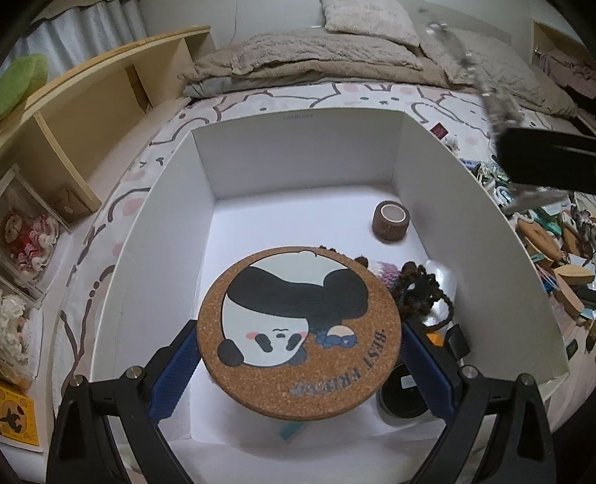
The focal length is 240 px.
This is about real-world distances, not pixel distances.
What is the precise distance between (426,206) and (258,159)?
0.669ft

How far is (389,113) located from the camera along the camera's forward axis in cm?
23.7

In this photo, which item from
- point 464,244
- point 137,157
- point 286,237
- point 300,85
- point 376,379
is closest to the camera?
point 376,379

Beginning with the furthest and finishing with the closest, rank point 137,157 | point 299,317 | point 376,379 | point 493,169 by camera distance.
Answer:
point 137,157
point 493,169
point 299,317
point 376,379

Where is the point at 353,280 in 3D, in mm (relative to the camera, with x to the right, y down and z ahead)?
(29, 20, 120)

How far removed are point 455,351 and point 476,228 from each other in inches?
4.04

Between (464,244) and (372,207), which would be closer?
(464,244)

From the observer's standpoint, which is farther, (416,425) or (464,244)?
(464,244)

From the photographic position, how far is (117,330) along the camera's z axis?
0.330ft

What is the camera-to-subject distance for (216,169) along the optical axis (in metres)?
0.280

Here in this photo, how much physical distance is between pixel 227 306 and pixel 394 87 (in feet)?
2.527

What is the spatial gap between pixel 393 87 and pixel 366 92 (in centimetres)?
11.0

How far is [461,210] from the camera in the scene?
16.9 cm

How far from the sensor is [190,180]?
23.5cm

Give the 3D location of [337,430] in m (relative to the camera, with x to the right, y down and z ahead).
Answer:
(0.031, 0.146, 0.139)

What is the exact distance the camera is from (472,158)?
13.33 inches

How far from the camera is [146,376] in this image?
62 mm

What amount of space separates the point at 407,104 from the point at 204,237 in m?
0.578

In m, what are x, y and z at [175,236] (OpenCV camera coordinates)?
(-0.112, -0.006, 0.196)

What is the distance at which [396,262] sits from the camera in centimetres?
23.7

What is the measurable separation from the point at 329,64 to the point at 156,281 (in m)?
0.788

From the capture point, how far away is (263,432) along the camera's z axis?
141 mm

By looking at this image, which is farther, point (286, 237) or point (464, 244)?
point (286, 237)
